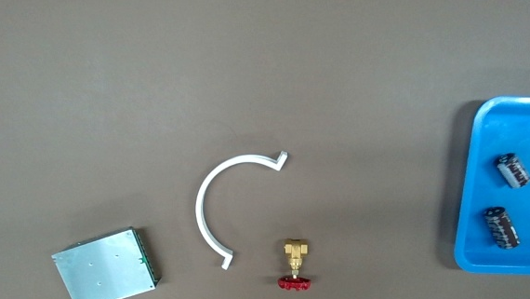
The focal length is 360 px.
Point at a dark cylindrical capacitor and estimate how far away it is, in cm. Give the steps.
Position in the image: (497, 220)
Edges: (492, 207), (510, 248)
Apparent size = sqrt((510 - 492)^2 + (248 - 207)^2) = 45 px
True size: about 6.7 cm
Depth = focal length * true size / apparent size = 360 * 6.7 / 45 = 53.6 cm
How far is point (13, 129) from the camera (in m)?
0.534
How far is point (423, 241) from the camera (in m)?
0.572
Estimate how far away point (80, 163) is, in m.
0.545
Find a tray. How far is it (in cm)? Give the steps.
Position in the image: (510, 123)
Edges: (501, 97), (501, 273)
Apparent size = 273 - 97 = 176 px
True size: about 26.4 cm
Depth = focal length * true size / apparent size = 360 * 26.4 / 176 = 54.0 cm
